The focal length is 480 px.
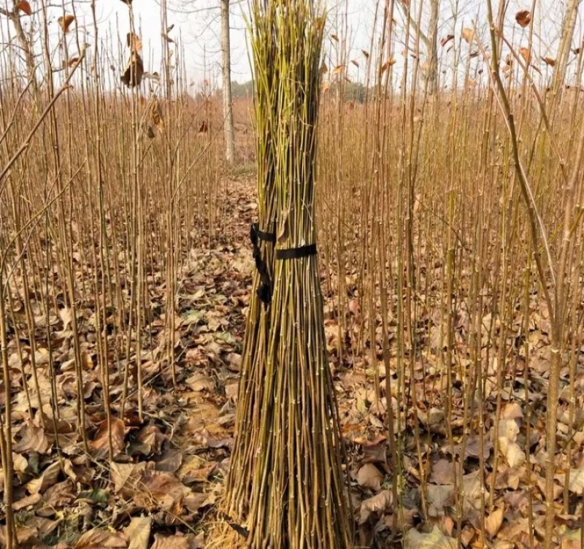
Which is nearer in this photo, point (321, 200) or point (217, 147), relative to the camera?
point (321, 200)

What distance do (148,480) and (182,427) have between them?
328 millimetres

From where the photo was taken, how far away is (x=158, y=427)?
66.4 inches

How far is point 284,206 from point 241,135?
11.8m

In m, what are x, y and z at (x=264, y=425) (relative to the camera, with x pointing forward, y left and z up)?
(1.11, 0.06, -0.35)

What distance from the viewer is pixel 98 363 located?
199 cm

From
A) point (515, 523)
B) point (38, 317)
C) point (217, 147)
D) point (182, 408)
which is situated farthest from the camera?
point (217, 147)

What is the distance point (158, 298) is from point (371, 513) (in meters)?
1.78

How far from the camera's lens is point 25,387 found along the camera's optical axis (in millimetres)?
1470

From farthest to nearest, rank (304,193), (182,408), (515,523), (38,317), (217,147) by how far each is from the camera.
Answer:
(217,147) > (38,317) > (182,408) > (515,523) > (304,193)

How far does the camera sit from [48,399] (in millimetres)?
1695

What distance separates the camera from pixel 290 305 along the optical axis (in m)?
1.04

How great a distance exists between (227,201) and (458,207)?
118 inches

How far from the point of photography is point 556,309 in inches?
26.2

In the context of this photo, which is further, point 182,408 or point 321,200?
point 321,200

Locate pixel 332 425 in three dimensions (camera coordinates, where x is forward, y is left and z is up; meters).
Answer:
(1.16, -0.10, -0.37)

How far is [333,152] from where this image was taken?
244 cm

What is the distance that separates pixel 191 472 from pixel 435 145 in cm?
165

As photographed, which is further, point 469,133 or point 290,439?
point 469,133

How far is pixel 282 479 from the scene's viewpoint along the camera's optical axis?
1.08 m

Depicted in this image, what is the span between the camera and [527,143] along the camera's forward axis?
165 centimetres

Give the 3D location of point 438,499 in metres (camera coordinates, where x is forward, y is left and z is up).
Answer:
(1.36, -0.42, -0.64)

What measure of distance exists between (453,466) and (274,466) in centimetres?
41
